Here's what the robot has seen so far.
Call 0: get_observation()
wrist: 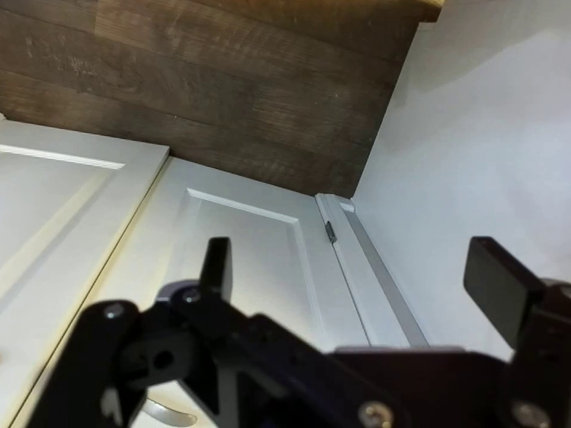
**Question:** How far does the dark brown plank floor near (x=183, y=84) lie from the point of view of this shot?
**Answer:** Depth: 121.3 cm.

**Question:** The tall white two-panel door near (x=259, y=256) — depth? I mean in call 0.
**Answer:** I'd say 90.5 cm.

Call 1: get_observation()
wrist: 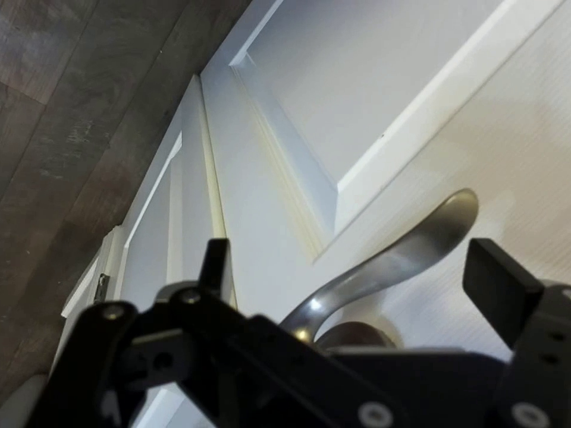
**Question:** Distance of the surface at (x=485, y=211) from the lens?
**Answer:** 23.1 cm.

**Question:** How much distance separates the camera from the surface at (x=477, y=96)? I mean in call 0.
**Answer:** 81.9 cm or so.

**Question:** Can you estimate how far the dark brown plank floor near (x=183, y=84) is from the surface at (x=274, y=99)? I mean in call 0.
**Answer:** My estimate is 25.6 cm.

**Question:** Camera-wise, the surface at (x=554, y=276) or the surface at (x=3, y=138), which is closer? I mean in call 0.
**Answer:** Should be the surface at (x=554, y=276).

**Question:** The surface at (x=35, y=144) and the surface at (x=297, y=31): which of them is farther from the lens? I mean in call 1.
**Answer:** The surface at (x=35, y=144) is the more distant one.

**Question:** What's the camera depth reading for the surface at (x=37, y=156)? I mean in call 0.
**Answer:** 99.8 cm or so.

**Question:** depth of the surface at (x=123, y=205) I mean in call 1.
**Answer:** Maybe 114.9 cm.

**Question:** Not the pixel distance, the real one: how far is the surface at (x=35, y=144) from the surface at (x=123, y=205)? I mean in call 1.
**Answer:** Around 25.2 cm, point to point.

